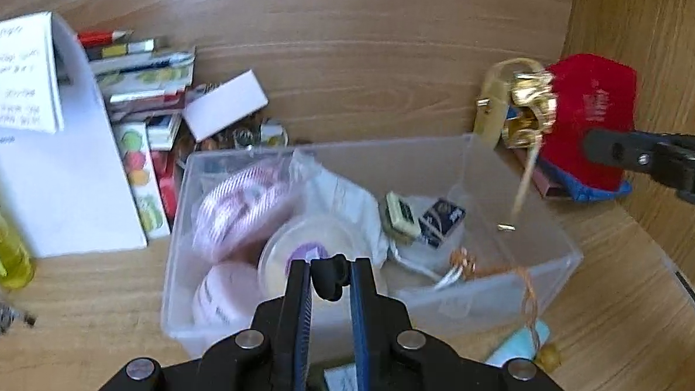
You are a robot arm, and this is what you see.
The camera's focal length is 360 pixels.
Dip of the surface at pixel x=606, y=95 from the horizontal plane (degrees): 56
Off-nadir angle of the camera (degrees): 52
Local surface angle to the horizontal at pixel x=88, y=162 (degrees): 88
